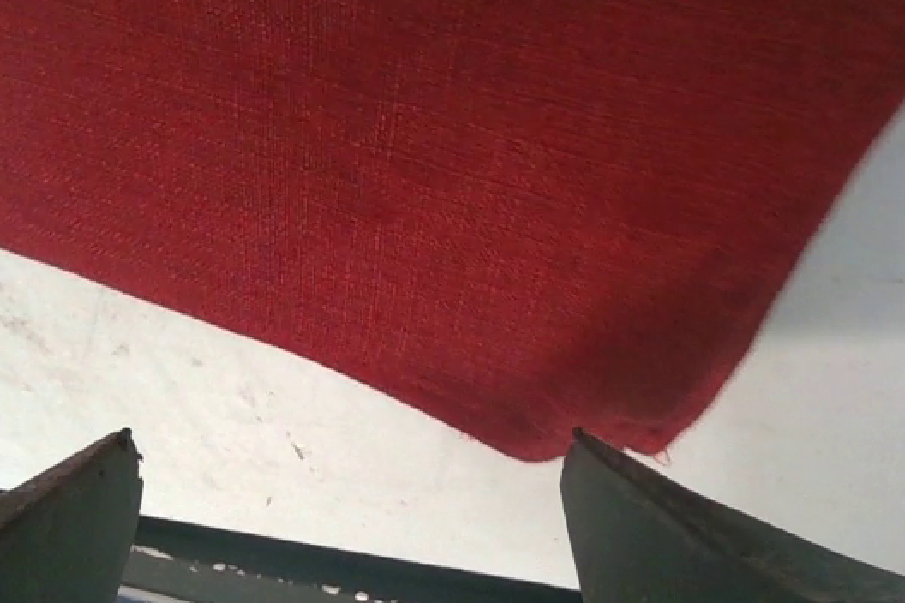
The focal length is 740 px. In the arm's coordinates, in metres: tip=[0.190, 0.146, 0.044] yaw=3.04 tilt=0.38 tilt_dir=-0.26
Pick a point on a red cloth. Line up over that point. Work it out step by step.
Red cloth: pixel (465, 163)
Going straight down, the gripper lands at: (402, 334)
Gap right in the image ≈ 0.009 m
Gap up in the image ≈ 0.048 m
Image right, in the arm's axes = (cos(yaw), sin(yaw)) = (cos(3.04), sin(3.04)) = (-0.995, 0.101)
Image up, in the arm's axes = (-sin(yaw), cos(yaw)) = (-0.101, -0.995)
Move = gap right × image right + gap up × image up = 0.009 × (-0.995, 0.101) + 0.048 × (-0.101, -0.995) = (-0.014, -0.047) m
Target = tip + move = (0.190, 0.146) + (-0.014, -0.047) = (0.176, 0.099) m
Distance to move = √((-0.014)² + (-0.047)²) = 0.049 m
Lined up before moving (within 0.02 m)? 0.049 ≥ 0.02, so no
